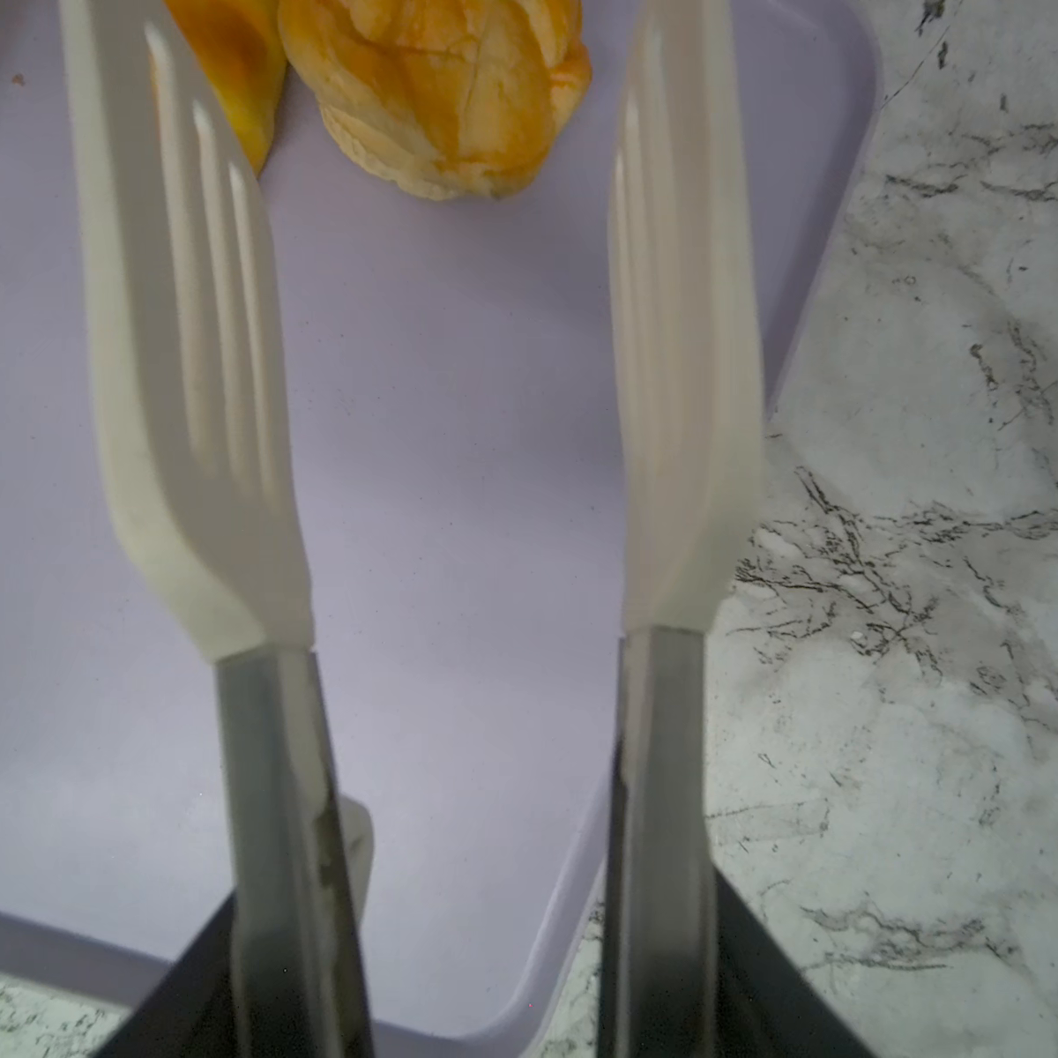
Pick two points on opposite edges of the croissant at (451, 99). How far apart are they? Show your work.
True size ≈ 7.3 cm
Endpoints: (317, 99), (580, 99)
Size in the image = 580 - 317 = 263 px
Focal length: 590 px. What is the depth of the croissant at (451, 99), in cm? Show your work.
Distance from the camera = focal length · true size / size in the image = 590 · 7.3 / 263 = 16.4 cm
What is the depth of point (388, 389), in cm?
19.8
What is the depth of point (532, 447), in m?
0.205
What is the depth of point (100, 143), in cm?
6.5
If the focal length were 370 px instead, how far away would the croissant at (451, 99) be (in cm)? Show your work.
Distance from the camera = focal length · true size / size in the image = 370 · 7.3 / 263 = 10.3 cm
